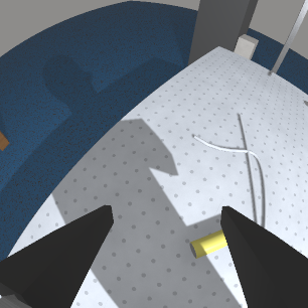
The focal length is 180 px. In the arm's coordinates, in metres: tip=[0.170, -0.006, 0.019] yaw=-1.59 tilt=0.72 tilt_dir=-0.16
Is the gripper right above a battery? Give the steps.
Battery: at (208, 244)
Going straight down, the gripper lands at: (162, 226)
Error right in the picture ≈ 0.042 m
Error up in the picture ≈ -0.019 m
Picture right, in the arm's axes = (cos(yaw), sin(yaw)) = (cos(-1.59), sin(-1.59)) = (-0.019, -1.000)
Picture up, in the arm's axes = (-sin(yaw), cos(yaw)) = (1.000, -0.019)
Move = error right × picture right + error up × picture up = 0.042 × (-0.019, -1.000) + (-0.019) × (1.000, -0.019) = (-0.020, -0.042) m
Goal = tip + move = (0.170, -0.006) + (-0.020, -0.042) = (0.150, -0.048) m
Length of the move = √((-0.020)² + (-0.042)²) = 0.047 m
Lined up (within 0.02 m)? 0.047 ≥ 0.02, so no
